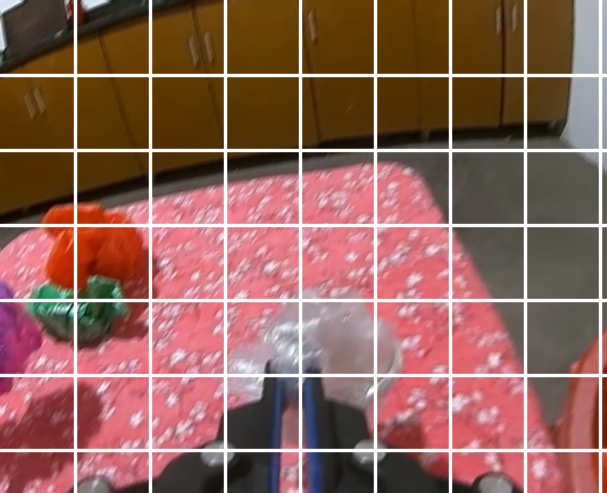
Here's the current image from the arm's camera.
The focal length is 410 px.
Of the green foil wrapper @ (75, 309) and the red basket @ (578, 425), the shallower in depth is the red basket.
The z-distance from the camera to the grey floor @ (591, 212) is 114.1 cm.
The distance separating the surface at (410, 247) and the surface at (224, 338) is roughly 16.5 cm.
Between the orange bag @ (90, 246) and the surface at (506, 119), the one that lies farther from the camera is the surface at (506, 119).
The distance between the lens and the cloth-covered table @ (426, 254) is 31.8 cm.
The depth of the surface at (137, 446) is 21.1 cm.
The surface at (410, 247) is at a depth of 32.7 cm.
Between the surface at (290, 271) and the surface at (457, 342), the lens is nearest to the surface at (457, 342).
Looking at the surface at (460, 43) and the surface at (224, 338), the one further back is the surface at (460, 43).
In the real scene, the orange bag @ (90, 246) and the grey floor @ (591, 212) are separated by 144.6 cm, point to point.
